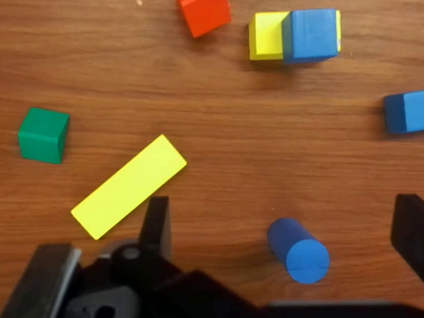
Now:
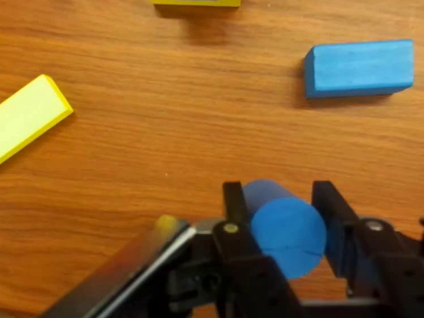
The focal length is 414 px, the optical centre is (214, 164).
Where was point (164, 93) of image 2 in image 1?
[265, 139]
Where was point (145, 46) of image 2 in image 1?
[245, 98]
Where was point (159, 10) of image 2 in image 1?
[255, 65]
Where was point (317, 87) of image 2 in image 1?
[408, 128]
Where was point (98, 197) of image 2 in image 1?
[214, 235]
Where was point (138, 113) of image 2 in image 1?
[243, 158]
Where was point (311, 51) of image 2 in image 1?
[398, 95]
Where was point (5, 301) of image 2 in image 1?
out of view
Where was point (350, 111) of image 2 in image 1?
out of view
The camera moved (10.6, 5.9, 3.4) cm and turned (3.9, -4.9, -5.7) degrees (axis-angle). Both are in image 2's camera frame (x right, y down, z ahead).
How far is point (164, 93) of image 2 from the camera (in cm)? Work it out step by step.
Match in image 1: (265, 139)
Lens distortion: small
Without the rotation = (265, 139) rotated by (-3.9, 4.9, 5.7) degrees = (302, 174)
Disparity in x = 302 - 164 = 138 px
Pixels from centre = 302 - 214 = 88 px
Depth = (focal length × move right - pixels from centre × move ahead) / disparity = (414 × 10.6 - 88 × 3.4) / 138 = (4388.4 - 299.2) / 138 = 4089.2 / 138 = 29.6 cm
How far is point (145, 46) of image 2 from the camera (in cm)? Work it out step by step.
Match in image 1: (245, 98)
Lens distortion: small
Without the rotation = (245, 98) rotated by (-3.9, 4.9, 5.7) degrees = (286, 131)
Disparity in x = 286 - 145 = 141 px
Pixels from centre = 286 - 214 = 72 px
Depth = (focal length × move right - pixels from centre × move ahead) / disparity = (414 × 10.6 - 72 × 3.4) / 141 = (4388.4 - 244.8) / 141 = 4143.6 / 141 = 29.4 cm
